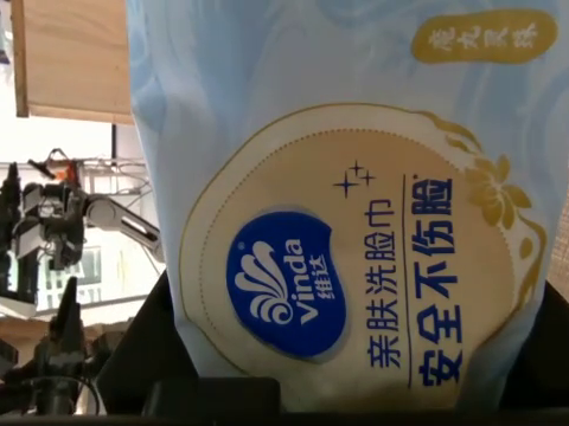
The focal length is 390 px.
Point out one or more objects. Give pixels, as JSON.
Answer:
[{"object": "pack", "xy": [360, 225]}]

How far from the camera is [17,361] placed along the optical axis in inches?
22.31

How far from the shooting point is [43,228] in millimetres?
1354

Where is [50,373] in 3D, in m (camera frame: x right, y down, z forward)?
(-0.328, 0.226, 0.553)

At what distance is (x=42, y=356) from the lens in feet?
1.827

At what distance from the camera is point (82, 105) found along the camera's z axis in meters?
0.714

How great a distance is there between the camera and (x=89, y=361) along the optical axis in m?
0.573

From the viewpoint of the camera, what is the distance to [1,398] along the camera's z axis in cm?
54.6

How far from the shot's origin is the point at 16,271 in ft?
4.376

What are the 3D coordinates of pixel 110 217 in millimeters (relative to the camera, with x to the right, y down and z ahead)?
(-706, 18, 1603)

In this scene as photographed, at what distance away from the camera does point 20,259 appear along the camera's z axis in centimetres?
133.1
